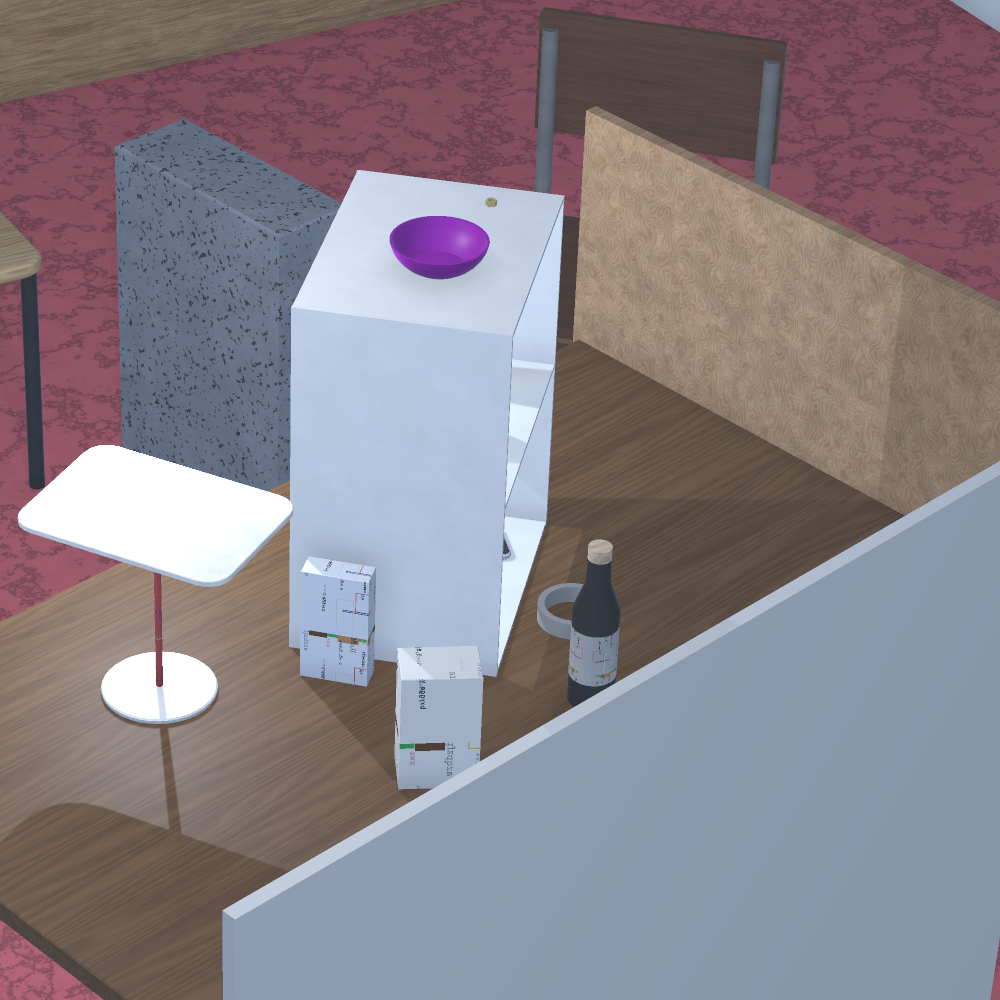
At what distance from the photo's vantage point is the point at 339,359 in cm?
424.3

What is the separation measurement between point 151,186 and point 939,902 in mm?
1837

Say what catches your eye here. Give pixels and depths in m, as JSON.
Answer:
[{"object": "box", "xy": [437, 714], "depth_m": 4.200}]

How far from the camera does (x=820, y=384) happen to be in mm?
4826

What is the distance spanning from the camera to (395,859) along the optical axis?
3837 millimetres

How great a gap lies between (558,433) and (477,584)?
1.979ft

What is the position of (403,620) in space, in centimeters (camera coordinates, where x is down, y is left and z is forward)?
(15.2, 12.2, 443.6)

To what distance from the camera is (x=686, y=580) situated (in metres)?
4.652

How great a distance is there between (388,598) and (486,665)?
0.153 m

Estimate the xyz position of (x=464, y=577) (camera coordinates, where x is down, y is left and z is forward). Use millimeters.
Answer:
(97, 44, 4383)

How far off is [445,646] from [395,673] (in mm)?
73

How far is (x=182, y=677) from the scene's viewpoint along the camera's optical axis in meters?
4.417

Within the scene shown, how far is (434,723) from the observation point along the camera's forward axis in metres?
4.207

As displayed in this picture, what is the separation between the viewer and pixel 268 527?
423.8cm

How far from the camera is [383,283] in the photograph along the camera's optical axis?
168.22 inches

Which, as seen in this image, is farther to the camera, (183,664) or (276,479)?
(276,479)

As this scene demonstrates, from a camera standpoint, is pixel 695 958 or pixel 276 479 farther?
pixel 276 479

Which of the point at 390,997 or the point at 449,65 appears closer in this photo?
the point at 390,997
